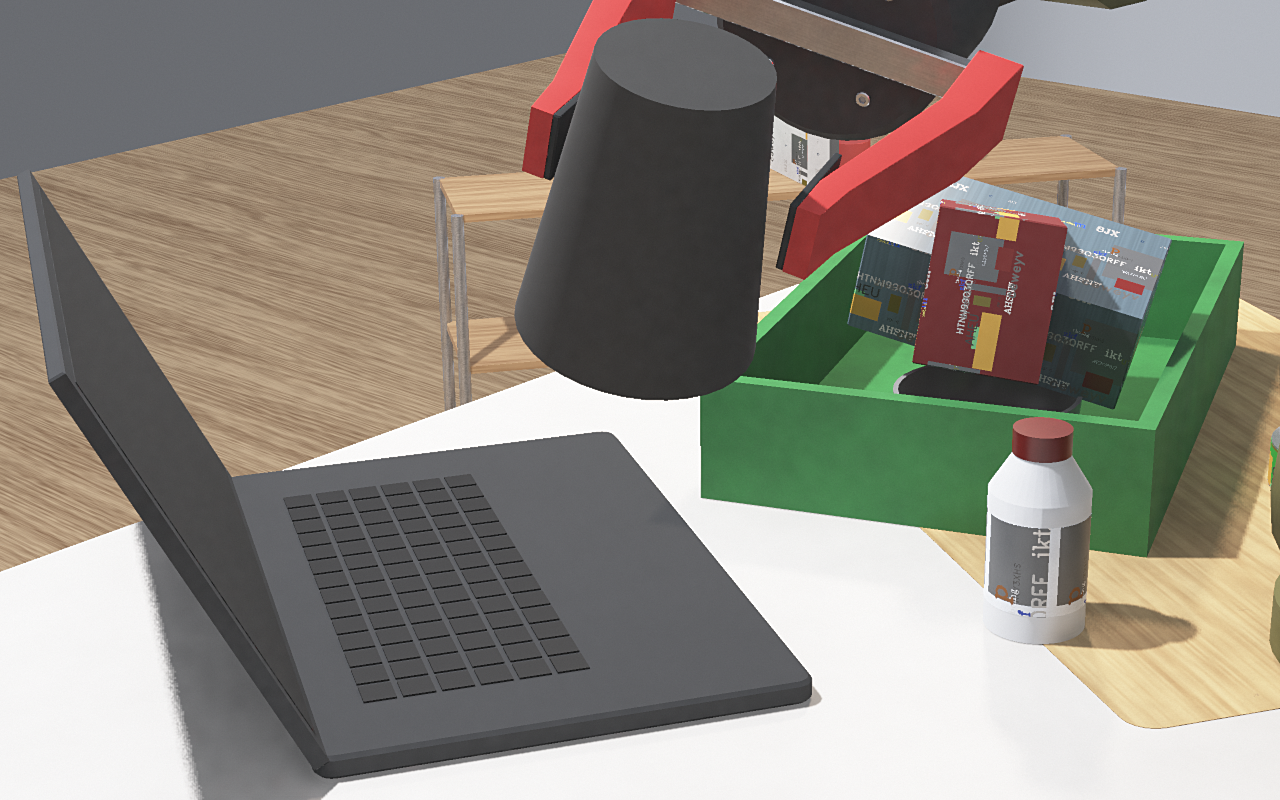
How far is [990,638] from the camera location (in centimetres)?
112.9

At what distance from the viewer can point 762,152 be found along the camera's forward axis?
585 millimetres

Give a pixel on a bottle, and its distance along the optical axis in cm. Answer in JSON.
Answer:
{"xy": [1037, 537], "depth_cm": 110.1}

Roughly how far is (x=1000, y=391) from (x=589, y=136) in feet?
2.74

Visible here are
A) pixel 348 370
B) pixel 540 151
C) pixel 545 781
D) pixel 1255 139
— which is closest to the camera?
pixel 540 151

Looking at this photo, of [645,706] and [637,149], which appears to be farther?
[645,706]

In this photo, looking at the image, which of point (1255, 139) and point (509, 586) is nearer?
point (509, 586)

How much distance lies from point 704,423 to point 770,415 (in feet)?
0.14

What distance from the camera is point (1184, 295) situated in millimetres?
1539

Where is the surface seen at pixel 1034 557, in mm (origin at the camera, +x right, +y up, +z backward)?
(197, -78, -1105)

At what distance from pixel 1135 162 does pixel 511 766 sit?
499.4 cm

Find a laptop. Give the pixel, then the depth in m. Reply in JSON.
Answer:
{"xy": [415, 566], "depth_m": 1.193}

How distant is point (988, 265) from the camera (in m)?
1.27

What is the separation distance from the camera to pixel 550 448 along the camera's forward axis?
1.35 m

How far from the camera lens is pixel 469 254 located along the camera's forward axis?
16.645 ft

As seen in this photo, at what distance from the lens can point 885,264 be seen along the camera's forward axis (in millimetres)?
1316

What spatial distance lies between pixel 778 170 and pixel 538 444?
110.8cm

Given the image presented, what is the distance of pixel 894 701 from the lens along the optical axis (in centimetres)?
106.8

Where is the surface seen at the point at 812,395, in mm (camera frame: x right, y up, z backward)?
(98, 3, -1259)
